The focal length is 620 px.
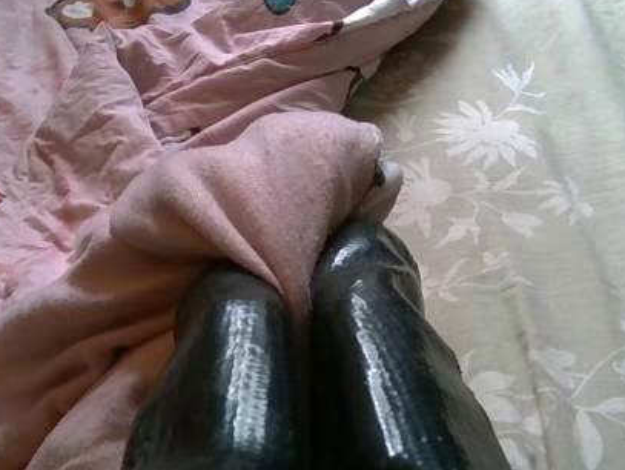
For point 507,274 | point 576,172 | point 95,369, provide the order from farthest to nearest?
point 576,172, point 507,274, point 95,369

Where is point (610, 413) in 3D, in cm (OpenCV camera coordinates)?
(18.6, 11.2, 39.2)

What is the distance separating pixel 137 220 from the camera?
93 millimetres

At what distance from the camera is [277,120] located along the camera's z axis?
10.3 centimetres

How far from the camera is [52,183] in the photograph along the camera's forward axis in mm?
476

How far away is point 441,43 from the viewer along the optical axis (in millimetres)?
691

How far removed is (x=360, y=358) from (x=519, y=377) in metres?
0.38

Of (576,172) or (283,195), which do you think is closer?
(283,195)

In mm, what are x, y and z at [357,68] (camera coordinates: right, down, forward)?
(41, -160, 610)

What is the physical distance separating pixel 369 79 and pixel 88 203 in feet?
1.07

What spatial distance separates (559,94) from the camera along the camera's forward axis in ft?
2.06

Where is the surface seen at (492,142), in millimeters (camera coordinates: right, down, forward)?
(163, -84, 581)

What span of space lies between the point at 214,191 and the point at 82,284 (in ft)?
0.13

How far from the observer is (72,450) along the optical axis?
0.321 ft

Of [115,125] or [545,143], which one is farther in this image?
[545,143]

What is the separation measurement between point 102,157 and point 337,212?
419 mm

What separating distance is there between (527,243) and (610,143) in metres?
0.16

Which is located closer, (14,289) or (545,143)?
(14,289)

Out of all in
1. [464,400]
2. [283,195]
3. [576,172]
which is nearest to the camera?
[464,400]

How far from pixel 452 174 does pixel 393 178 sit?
1.518 feet

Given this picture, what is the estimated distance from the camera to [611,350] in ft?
1.39

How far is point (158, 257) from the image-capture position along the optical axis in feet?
0.31

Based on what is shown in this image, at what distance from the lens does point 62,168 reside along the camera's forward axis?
1.585 feet
